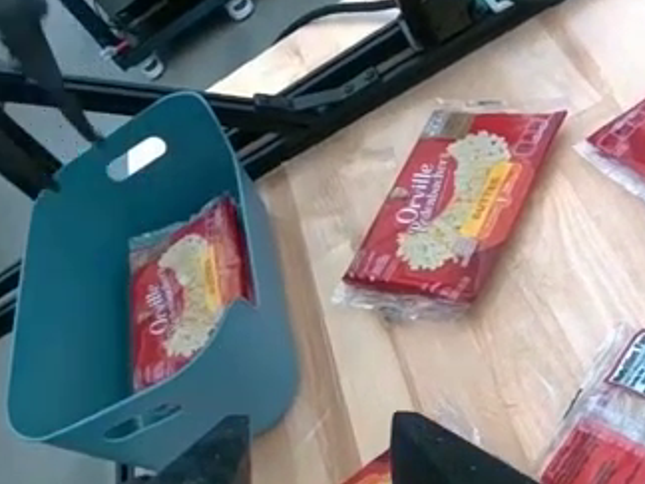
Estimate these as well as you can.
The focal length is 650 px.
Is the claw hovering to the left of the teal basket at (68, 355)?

nope

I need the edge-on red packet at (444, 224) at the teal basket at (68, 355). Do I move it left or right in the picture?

left

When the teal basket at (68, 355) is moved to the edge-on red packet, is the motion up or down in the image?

up

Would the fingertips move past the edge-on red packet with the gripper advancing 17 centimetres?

nope

